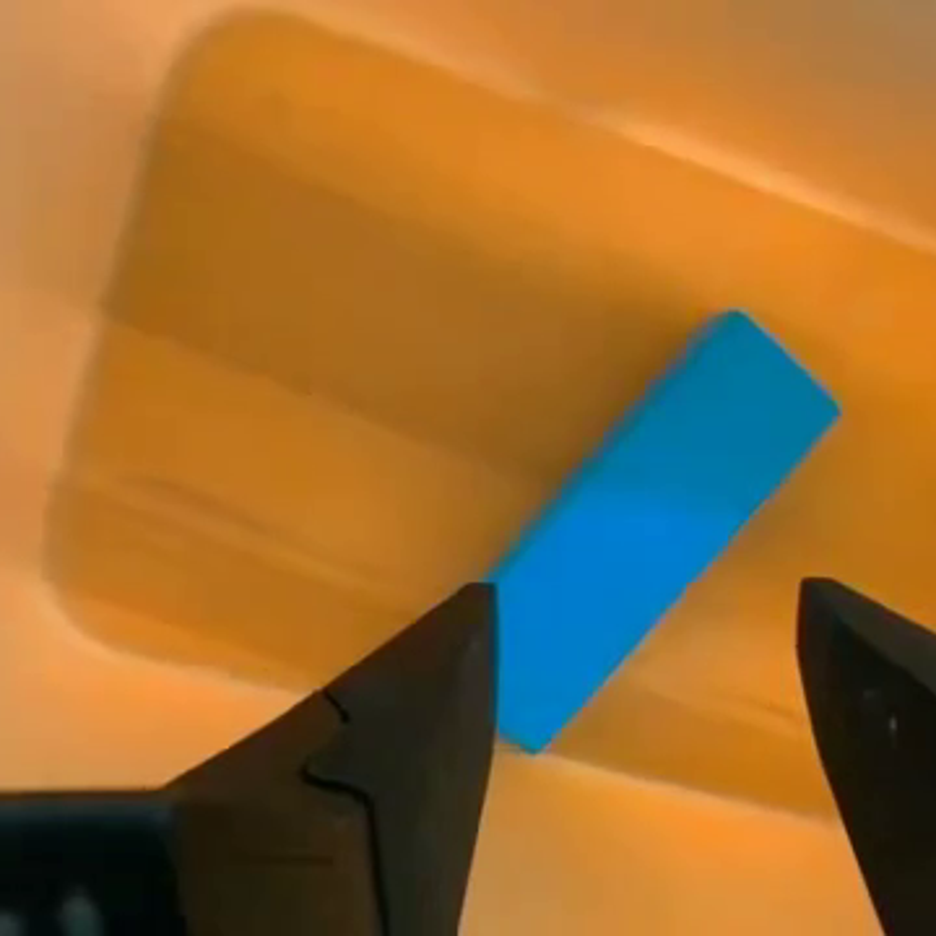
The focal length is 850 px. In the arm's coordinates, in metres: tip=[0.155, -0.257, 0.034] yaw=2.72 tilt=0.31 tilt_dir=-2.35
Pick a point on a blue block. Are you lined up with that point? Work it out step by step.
Blue block: at (653, 521)
Going straight down, the gripper lands at: (624, 570)
Error right in the picture ≈ 0.004 m
Error up in the picture ≈ 0.007 m
Picture right, in the arm's axes = (cos(yaw), sin(yaw)) = (cos(2.72), sin(2.72)) = (-0.912, 0.409)
Picture up, in the arm's axes = (-sin(yaw), cos(yaw)) = (-0.409, -0.912)
Move = error right * picture right + error up * picture up = 0.004 * (-0.912, 0.409) + 0.007 * (-0.409, -0.912) = (-0.007, -0.005) m
Target = tip + move = (0.155, -0.257) + (-0.007, -0.005) = (0.148, -0.262) m
Length of the move = sqrt((-0.007)^2 + (-0.005)^2) = 0.009 m
Lined up (within 0.02 m)? 0.009 < 0.02, so yes
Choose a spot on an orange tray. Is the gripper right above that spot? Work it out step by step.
Orange tray: at (250, 310)
Going straight down, the gripper lands at: (624, 570)
Error right in the picture ≈ -0.062 m
Error up in the picture ≈ 0.042 m
Picture right, in the arm's axes = (cos(yaw), sin(yaw)) = (cos(2.72), sin(2.72)) = (-0.912, 0.409)
Picture up, in the arm's axes = (-sin(yaw), cos(yaw)) = (-0.409, -0.912)
Move = error right * picture right + error up * picture up = -0.062 * (-0.912, 0.409) + 0.042 * (-0.409, -0.912) = (0.039, -0.064) m
Target = tip + move = (0.155, -0.257) + (0.039, -0.064) = (0.194, -0.321) m
Length of the move = sqrt(0.039^2 + (-0.064)^2) = 0.075 m
Lined up (within 0.02 m)? 0.075 >= 0.02, so no
